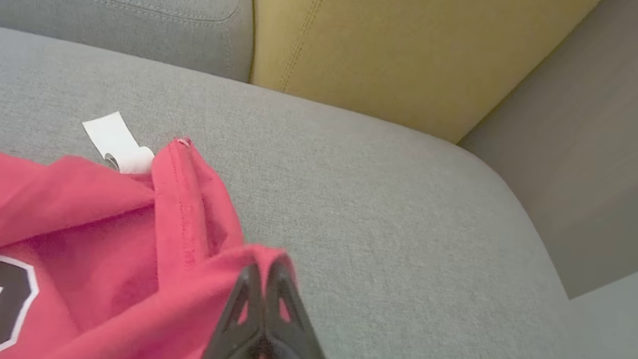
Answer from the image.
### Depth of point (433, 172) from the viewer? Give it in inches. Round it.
15

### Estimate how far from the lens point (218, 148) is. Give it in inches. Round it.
11

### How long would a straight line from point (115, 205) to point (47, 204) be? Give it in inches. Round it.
1

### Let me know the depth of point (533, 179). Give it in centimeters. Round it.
50

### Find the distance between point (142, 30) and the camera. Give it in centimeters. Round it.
43

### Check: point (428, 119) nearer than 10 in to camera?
No.

